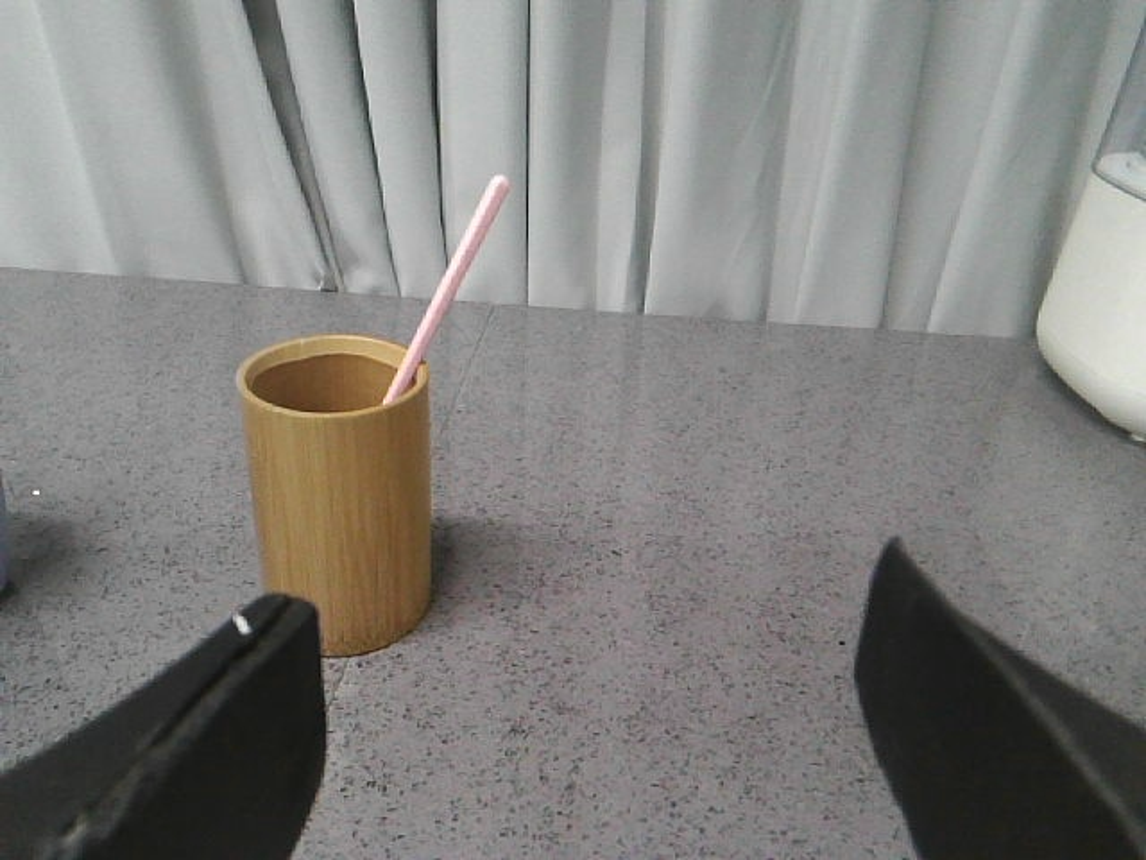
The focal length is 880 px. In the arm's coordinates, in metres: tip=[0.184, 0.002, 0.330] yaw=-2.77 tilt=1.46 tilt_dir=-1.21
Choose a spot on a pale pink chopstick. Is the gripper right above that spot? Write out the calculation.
Pale pink chopstick: pixel (450, 285)
Going straight down, the gripper lands: below the image
Gap right in the image ≈ -0.054 m
Gap up in the image ≈ 0.274 m
Image right, in the arm's axes = (cos(yaw), sin(yaw)) = (cos(-2.77), sin(-2.77)) = (-0.932, -0.363)
Image up, in the arm's axes = (-sin(yaw), cos(yaw)) = (0.363, -0.932)
Move = gap right · image right + gap up · image up = -0.054 · (-0.932, -0.363) + 0.274 · (0.363, -0.932) = (0.150, -0.236) m
New position = tip + move = (0.184, 0.002) + (0.150, -0.236) = (0.334, -0.234) m
Length of the move = √(0.150² + (-0.236)²) = 0.280 m
Lined up (within 0.02 m)? 0.280 ≥ 0.02, so no
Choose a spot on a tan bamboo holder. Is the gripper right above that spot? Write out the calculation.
Tan bamboo holder: pixel (337, 493)
Going straight down, the gripper lands: below the image
Gap right in the image ≈ -0.101 m
Gap up in the image ≈ 0.229 m
Image right, in the arm's axes = (cos(yaw), sin(yaw)) = (cos(-2.77), sin(-2.77)) = (-0.932, -0.363)
Image up, in the arm's axes = (-sin(yaw), cos(yaw)) = (0.363, -0.932)
Move = gap right · image right + gap up · image up = -0.101 · (-0.932, -0.363) + 0.229 · (0.363, -0.932) = (0.177, -0.177) m
New position = tip + move = (0.184, 0.002) + (0.177, -0.177) = (0.361, -0.175) m
Length of the move = √(0.177² + (-0.177)²) = 0.250 m
Lined up (within 0.02 m)? 0.250 ≥ 0.02, so no
